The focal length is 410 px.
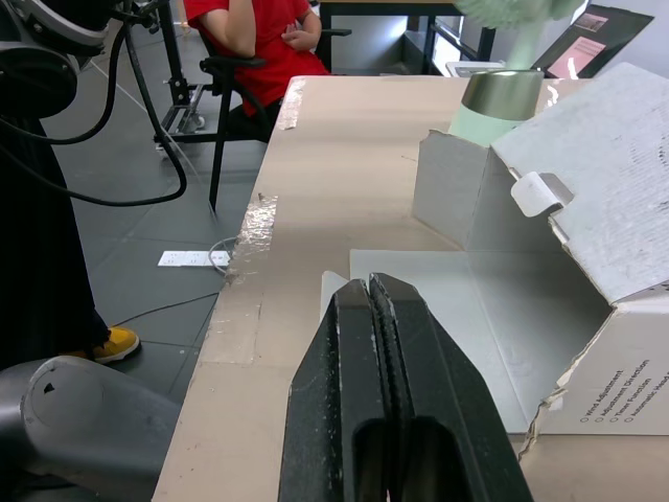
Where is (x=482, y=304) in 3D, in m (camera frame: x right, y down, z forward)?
(0.093, 0.033, 0.263)

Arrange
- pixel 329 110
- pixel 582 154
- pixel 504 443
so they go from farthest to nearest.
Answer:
pixel 329 110, pixel 582 154, pixel 504 443

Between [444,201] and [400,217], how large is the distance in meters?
0.047

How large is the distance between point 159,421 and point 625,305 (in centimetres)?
36.8

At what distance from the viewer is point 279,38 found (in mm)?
1260

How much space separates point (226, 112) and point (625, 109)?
130.8 centimetres

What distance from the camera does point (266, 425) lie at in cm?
19.8

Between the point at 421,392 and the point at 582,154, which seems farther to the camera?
the point at 582,154

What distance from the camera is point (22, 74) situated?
26.4cm

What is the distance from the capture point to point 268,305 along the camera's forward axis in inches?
10.29

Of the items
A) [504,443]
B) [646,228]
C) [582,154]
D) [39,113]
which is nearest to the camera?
[504,443]

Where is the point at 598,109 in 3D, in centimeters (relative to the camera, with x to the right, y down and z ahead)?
(13.7, -7.6, 21.4)

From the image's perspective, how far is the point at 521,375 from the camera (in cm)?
21.8

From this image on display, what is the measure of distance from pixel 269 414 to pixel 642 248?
0.577ft

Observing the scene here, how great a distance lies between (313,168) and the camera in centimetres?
41.4

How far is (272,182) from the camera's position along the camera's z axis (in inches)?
15.39

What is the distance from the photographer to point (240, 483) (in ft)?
0.579

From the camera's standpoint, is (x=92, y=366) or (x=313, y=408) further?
(x=92, y=366)

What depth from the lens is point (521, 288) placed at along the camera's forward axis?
0.275 m

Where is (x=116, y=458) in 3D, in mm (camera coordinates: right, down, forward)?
(-178, 165, 329)

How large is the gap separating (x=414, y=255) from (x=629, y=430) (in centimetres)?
16.0

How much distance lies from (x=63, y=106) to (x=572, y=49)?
116.8cm

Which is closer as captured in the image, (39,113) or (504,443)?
(504,443)
